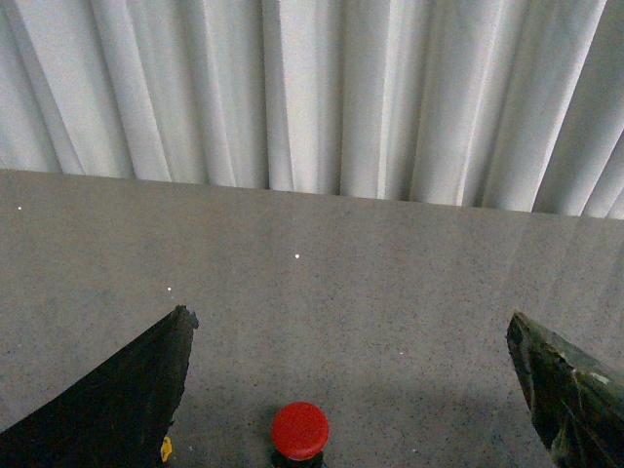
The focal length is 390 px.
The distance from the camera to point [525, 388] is 3.6 in.
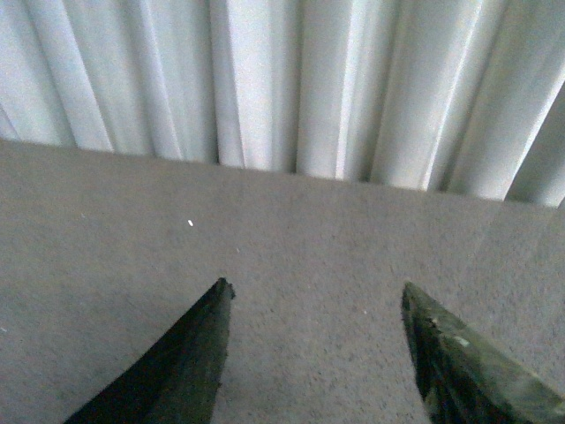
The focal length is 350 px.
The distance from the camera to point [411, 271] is 16.5 in.
